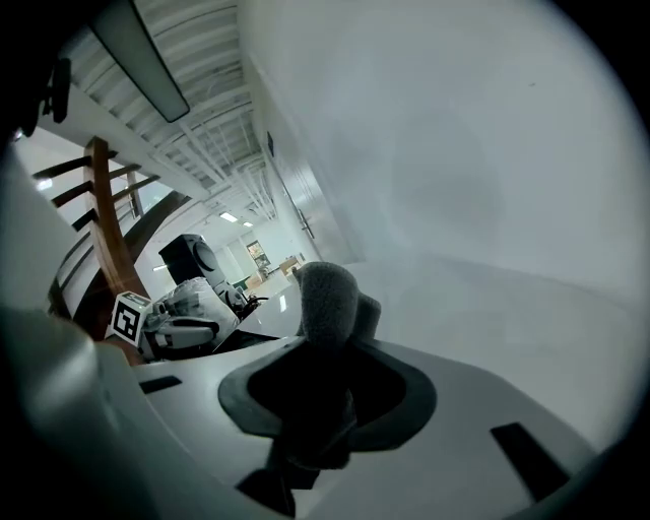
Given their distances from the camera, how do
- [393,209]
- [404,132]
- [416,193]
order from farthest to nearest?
[393,209] > [416,193] > [404,132]

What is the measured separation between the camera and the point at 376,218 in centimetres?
46.4

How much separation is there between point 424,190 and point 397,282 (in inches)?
8.11

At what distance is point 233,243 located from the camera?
4.53 meters

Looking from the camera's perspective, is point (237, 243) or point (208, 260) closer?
point (208, 260)

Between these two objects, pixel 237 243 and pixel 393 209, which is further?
pixel 237 243

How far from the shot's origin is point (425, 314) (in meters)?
0.22

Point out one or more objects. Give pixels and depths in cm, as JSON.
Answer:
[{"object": "cloth", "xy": [327, 304], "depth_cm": 9.5}]

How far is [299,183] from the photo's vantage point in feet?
3.49

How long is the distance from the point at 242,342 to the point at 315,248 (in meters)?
1.63

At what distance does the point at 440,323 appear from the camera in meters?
0.19

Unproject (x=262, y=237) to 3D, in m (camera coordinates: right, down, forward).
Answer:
(-2.159, -0.726, 4.829)

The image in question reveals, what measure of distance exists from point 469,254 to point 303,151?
81.0cm

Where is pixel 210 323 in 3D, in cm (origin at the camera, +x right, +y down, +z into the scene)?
(-22.9, 12.7, 24.5)

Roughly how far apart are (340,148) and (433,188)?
0.33 meters

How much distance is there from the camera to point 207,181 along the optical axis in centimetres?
222.1

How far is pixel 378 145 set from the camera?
0.964ft

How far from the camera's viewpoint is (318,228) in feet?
4.09
